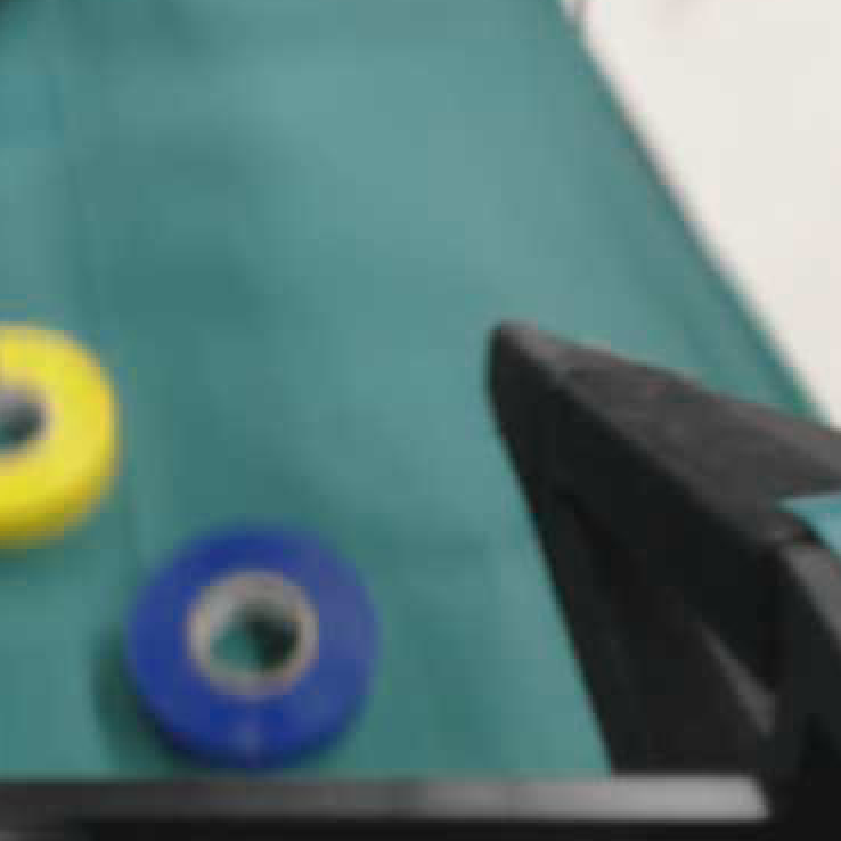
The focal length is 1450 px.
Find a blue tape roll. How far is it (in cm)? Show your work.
Position in the image: (233, 716)
Edge pixels: (128, 648), (374, 648)
Apparent size = 374 - 128 = 246 px
Actual size ~ 7.4 cm
Distance from the camera = focal length * actual size / apparent size = 1450 * 7.4 / 246 = 43.6 cm
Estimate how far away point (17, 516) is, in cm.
47.0
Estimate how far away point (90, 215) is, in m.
0.579
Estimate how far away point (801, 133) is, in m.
0.611
